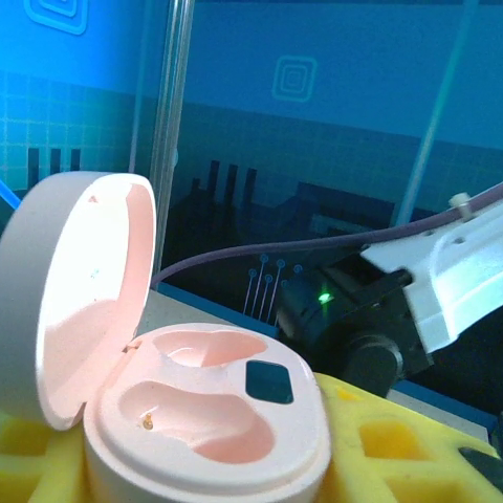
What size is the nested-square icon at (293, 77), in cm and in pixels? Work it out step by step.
Real span ≈ 7.4 cm
Edge pixels: (290, 100), (297, 57)
Span in pixels = √((297 - 290)² + (100 - 57)²) = 44 px
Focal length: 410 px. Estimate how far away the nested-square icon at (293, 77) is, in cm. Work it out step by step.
Depth = focal length × real span / span in pixels = 410 × 7.4 / 44 = 69.0 cm
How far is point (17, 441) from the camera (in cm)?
6.4
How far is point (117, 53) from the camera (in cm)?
73.1
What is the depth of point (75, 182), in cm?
6.1
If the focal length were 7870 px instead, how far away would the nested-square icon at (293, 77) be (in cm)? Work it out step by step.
Depth = focal length × real span / span in pixels = 7870 × 7.4 / 44 = 1323.6 cm
